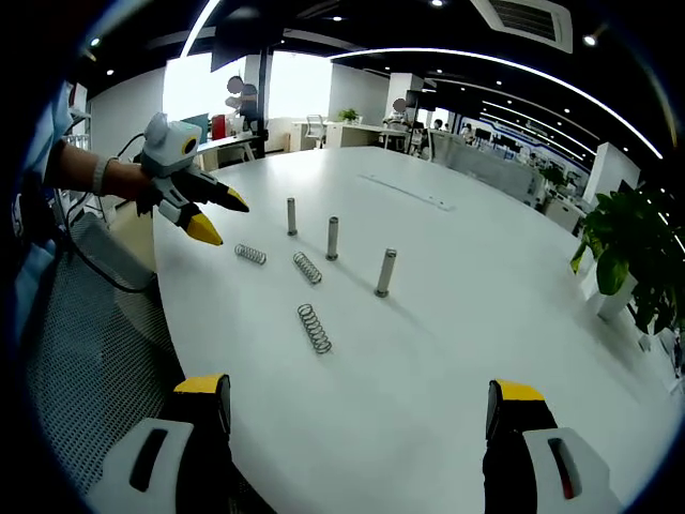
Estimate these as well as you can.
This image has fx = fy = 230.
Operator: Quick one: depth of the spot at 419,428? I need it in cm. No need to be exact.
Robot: 14 centimetres or so.
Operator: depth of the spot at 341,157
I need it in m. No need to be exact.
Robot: It's about 0.84 metres away.
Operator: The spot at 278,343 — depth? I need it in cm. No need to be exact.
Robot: Estimated at 20 centimetres.
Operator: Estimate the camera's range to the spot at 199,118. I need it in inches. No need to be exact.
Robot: The depth is 59 inches.
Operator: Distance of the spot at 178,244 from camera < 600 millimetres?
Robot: yep
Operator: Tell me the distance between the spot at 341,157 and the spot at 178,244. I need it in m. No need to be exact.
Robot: roughly 0.73 metres
